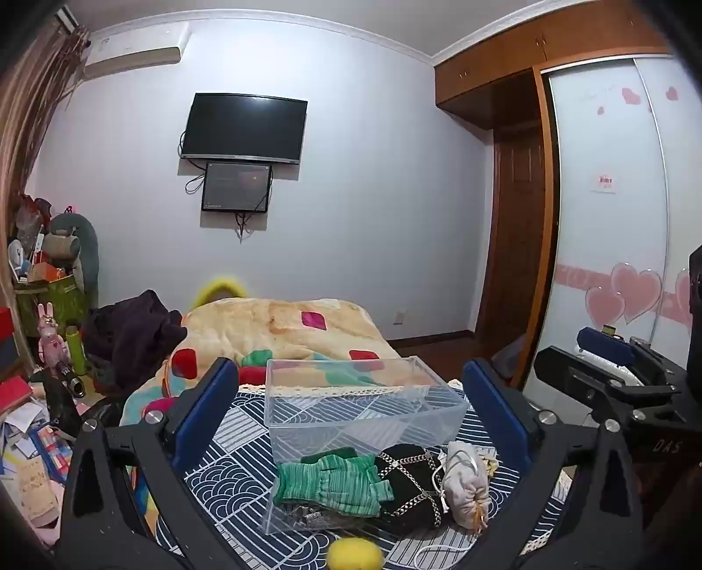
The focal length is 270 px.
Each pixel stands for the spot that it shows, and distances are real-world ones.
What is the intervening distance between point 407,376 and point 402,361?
37mm

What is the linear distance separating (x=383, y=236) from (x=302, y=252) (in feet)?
1.886

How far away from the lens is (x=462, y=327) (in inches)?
93.10

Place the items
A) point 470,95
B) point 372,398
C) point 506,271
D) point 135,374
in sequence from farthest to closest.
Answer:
point 506,271 → point 470,95 → point 135,374 → point 372,398

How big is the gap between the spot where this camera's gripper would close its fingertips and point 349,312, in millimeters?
882

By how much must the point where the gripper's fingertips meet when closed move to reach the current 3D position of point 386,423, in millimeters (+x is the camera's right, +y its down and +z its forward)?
(40, 124, 144)

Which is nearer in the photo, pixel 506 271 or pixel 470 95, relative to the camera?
pixel 470 95

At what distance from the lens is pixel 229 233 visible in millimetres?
1433

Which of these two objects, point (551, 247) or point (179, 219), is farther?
point (179, 219)

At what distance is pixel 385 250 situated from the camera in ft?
6.103

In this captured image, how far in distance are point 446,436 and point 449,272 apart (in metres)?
1.984

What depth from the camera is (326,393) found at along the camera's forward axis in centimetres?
44.1

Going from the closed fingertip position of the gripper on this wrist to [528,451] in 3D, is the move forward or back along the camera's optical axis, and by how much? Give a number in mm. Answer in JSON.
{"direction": "back", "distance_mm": 72}

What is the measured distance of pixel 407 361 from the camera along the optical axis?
1.448 ft

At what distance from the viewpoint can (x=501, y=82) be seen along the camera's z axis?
1.182 m

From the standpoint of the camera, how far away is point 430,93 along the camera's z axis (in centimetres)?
173.4

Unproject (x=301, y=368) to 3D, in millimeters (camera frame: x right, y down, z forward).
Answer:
(-79, 135, 409)

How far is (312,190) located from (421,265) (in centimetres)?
99.0

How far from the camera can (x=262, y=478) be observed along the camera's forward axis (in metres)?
0.232

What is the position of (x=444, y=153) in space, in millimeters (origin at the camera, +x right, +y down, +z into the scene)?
(741, -1039, 1891)

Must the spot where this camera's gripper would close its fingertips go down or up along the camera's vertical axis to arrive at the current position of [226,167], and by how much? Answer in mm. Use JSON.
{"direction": "up", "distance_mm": 678}

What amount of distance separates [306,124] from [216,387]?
67.88 inches

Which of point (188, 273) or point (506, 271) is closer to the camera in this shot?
point (188, 273)

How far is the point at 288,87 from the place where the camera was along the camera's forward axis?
4.417 ft

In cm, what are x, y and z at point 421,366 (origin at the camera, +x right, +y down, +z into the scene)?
(11.5, 13.5, 41.8)

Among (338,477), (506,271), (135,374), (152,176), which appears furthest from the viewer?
(506,271)

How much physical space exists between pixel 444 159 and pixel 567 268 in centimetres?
131.9
